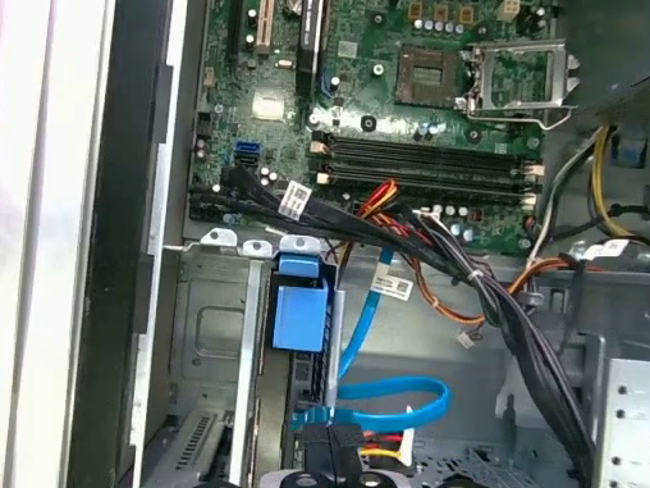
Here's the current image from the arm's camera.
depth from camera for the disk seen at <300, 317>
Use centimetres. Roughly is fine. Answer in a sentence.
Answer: Measured from the camera, the disk seen at <300, 317> is 21 centimeters away.
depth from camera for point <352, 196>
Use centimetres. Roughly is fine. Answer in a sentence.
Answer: Measured from the camera, point <352, 196> is 35 centimeters away.
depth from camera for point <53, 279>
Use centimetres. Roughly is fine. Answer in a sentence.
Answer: Measured from the camera, point <53, 279> is 36 centimeters away.
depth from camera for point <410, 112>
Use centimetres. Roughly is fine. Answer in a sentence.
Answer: Measured from the camera, point <410, 112> is 37 centimeters away.
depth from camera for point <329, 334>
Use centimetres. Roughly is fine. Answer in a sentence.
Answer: Measured from the camera, point <329, 334> is 23 centimeters away.
